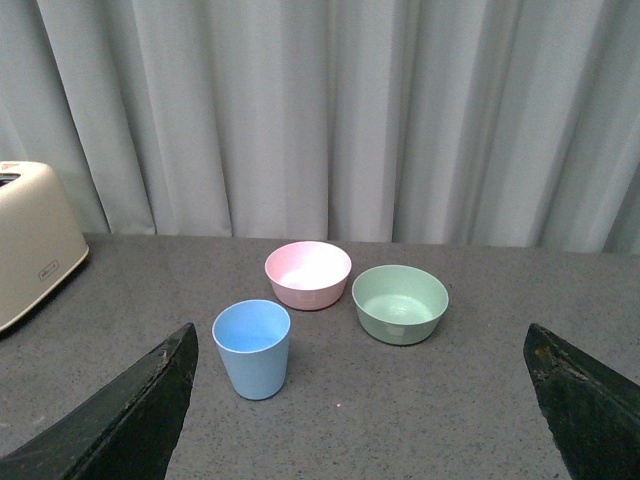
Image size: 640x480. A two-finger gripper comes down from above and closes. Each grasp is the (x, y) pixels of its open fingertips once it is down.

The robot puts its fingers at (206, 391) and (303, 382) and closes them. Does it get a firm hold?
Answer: No

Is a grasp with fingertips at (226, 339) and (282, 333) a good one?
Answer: No

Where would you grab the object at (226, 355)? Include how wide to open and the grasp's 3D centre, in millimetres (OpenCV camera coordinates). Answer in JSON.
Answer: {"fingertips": [[209, 352], [297, 338]], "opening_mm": 90, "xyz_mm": [-68, 103, 408]}

